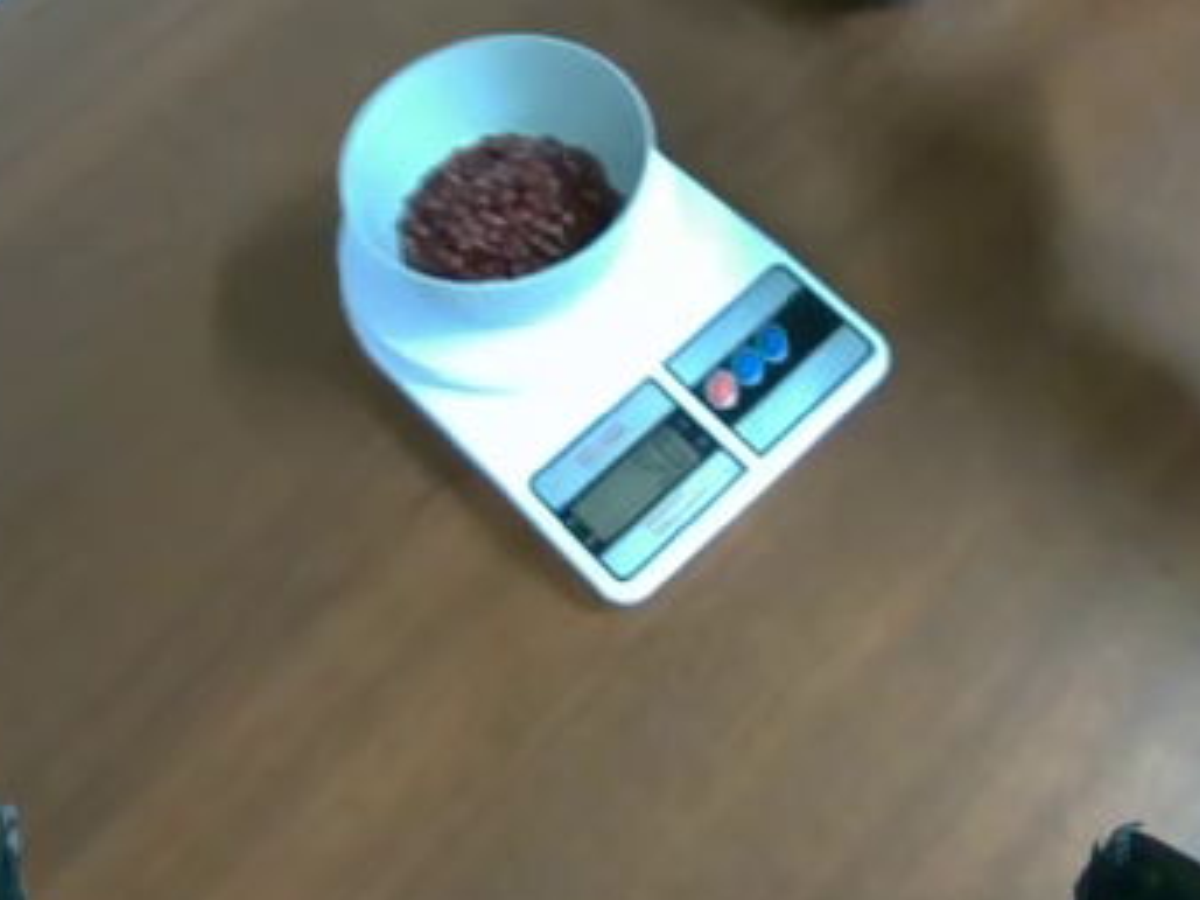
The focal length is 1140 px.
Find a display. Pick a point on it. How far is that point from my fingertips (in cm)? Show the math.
Where the fingertips would meet: at (554, 888), depth: about 9.5 cm
Display: at (652, 467), depth: about 44.2 cm
Ahead = object depth - fingertip depth = 44.2 - 9.5 = 34.7 cm
Right of the fingertips: about 3.4 cm
Down from the fingertips: about -4.1 cm
Straight-line distance = sqrt(ahead^2 + right^2 + down^2) = sqrt(34.7^2 + 3.4^2 + (-4.1)^2) = 35.1 cm
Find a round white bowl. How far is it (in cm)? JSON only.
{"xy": [537, 85], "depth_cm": 46.1}
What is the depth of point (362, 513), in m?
0.47
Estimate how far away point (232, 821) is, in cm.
42.4
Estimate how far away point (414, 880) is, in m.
0.41
